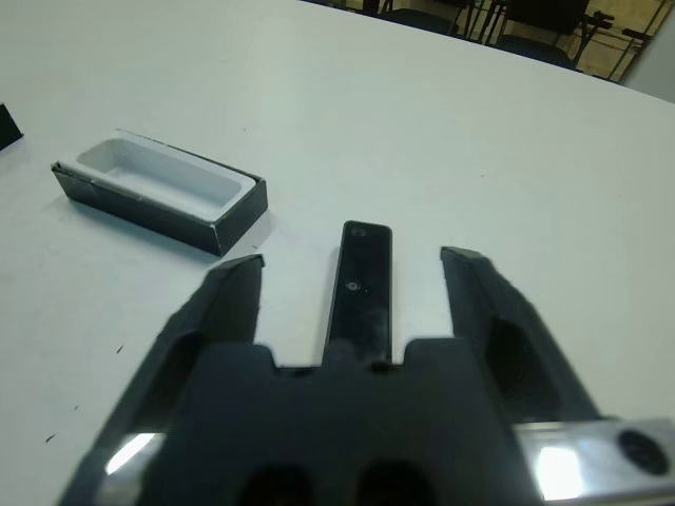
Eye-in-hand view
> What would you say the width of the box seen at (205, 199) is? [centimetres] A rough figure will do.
5 cm
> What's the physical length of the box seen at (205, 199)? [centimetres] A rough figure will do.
10 cm
